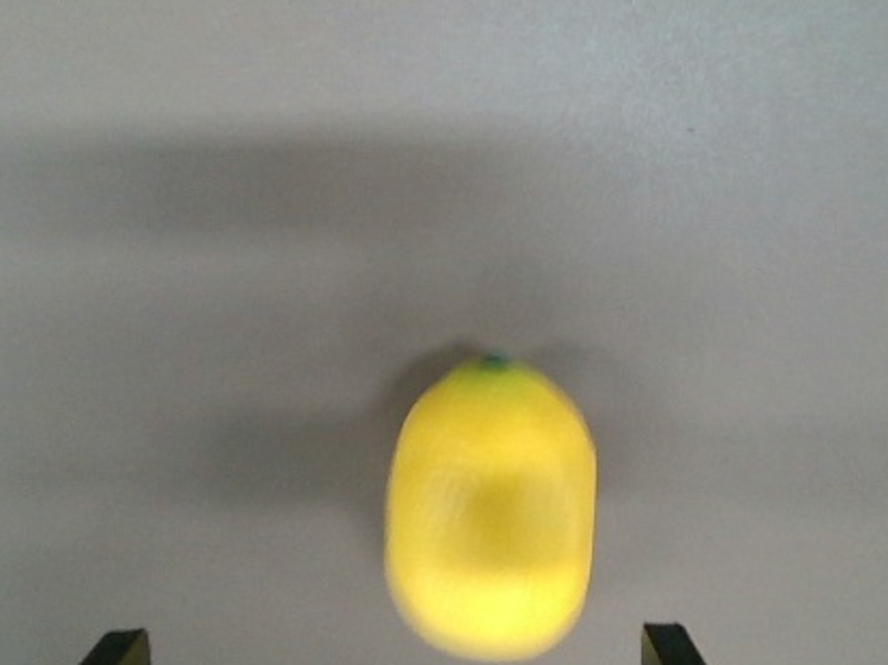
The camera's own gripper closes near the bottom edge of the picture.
From the fingertips, the distance to the lemon seen at (x=496, y=473) comes to 6 cm.
